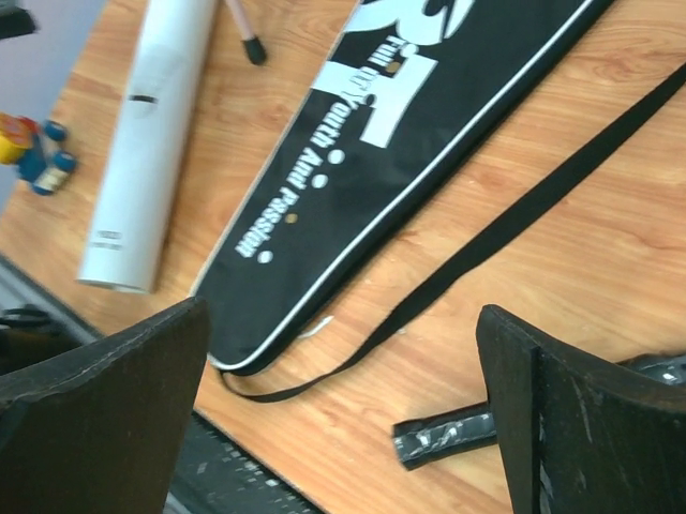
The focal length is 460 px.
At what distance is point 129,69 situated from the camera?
59.6 cm

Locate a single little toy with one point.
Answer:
(23,148)

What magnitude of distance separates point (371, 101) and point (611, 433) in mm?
342

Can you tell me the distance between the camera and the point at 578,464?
76 mm

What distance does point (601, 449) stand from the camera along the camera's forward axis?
68mm

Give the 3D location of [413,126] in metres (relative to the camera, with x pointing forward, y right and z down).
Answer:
(0.348, 0.054, -0.099)

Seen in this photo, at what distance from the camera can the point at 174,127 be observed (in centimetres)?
45.7

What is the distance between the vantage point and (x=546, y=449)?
3.52 inches

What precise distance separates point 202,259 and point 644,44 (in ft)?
1.30

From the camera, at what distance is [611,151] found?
290mm

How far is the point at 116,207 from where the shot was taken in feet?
1.41

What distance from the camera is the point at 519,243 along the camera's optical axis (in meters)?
0.30

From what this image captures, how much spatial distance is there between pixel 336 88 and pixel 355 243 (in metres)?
0.14

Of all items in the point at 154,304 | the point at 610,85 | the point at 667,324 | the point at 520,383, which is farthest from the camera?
the point at 154,304

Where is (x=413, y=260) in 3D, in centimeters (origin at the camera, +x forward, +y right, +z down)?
(34.0, 5.2, 0.3)

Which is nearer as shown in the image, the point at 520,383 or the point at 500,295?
the point at 520,383

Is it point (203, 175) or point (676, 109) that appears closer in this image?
point (676, 109)

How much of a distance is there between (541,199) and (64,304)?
0.51m
